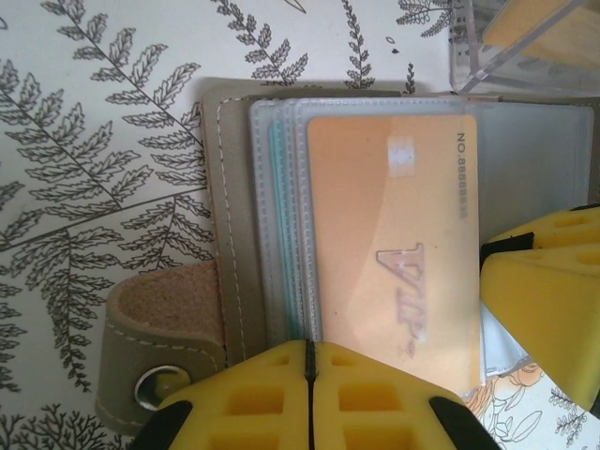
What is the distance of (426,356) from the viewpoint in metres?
0.10

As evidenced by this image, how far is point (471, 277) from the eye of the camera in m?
0.11

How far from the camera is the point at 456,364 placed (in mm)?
110

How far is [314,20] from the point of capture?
99 mm

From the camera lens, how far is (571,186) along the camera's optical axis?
0.14 meters

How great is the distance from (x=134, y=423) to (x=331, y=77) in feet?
0.33

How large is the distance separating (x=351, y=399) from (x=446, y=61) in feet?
0.36

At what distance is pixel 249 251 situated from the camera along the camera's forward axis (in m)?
0.09

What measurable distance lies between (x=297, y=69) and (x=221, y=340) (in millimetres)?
73

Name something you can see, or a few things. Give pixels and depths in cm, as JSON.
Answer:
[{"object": "gold card", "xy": [394, 244], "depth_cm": 9.8}, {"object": "teal card", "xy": [282, 206], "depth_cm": 9.0}]

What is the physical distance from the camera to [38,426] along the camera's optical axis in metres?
0.08

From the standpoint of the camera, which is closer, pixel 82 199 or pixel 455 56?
pixel 82 199

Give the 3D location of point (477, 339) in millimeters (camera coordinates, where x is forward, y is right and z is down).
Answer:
(113, 54, 36)

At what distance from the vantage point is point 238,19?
0.295 feet

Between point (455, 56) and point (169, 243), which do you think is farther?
point (455, 56)

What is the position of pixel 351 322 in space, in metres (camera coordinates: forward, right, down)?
(0.096, 0.013, 0.026)

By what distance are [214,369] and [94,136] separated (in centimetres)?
5.9
